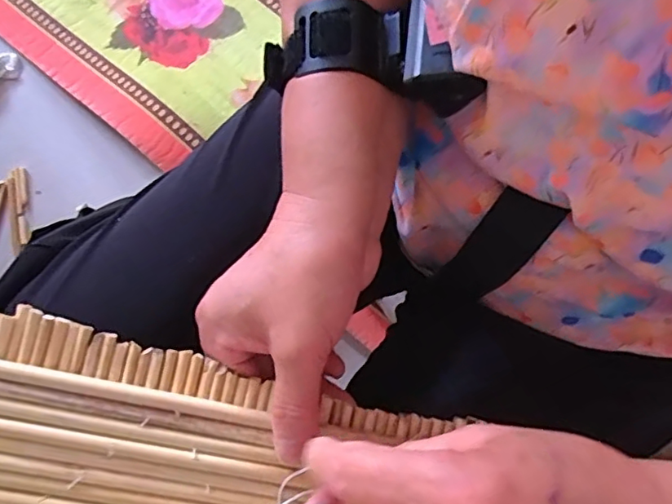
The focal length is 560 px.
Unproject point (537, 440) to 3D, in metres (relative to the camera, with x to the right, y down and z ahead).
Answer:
(0.072, 0.067, 0.200)

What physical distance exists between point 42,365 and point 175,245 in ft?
0.283

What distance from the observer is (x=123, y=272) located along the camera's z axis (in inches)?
11.37

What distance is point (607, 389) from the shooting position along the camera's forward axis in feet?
1.098

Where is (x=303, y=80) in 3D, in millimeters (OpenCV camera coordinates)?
(-15, -81, 262)

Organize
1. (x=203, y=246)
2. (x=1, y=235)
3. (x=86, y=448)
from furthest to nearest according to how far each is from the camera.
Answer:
(x=1, y=235) → (x=203, y=246) → (x=86, y=448)

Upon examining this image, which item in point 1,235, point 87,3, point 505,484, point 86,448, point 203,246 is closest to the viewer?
point 505,484

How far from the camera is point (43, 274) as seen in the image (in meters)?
0.297

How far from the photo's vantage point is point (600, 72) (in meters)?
0.196

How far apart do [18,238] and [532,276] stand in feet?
2.006

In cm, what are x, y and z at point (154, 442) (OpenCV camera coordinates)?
(-8.1, 8.4, 24.7)

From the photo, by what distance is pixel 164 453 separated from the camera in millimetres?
247

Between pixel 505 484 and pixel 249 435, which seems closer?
pixel 505 484

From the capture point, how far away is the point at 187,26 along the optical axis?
29.01 inches

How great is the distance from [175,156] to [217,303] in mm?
481

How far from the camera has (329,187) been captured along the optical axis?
24.7 cm

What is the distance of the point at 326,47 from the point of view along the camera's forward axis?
0.258m

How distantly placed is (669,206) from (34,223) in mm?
666

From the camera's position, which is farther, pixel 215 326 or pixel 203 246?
pixel 203 246

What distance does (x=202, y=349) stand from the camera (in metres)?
0.267

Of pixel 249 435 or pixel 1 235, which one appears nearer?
pixel 249 435

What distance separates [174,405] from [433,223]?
0.558 feet
